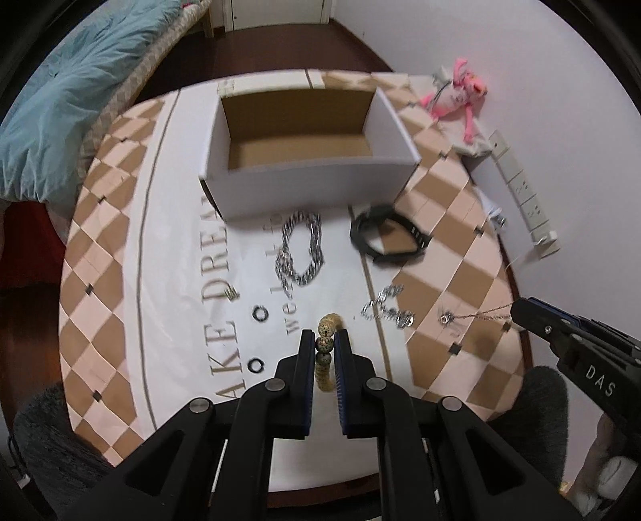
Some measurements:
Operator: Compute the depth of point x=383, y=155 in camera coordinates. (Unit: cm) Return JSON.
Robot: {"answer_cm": 24.5}
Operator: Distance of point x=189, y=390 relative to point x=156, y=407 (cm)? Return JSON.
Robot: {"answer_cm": 4.5}
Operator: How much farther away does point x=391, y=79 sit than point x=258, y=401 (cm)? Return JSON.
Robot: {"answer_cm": 27.9}
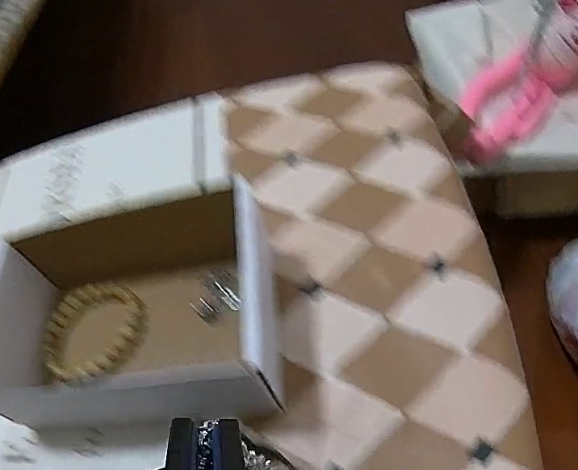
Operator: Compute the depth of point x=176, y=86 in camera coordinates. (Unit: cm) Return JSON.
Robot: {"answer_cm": 127.8}
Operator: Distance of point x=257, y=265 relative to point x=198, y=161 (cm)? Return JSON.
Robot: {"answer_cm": 17.7}
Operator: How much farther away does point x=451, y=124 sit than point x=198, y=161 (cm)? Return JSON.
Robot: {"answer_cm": 10.9}
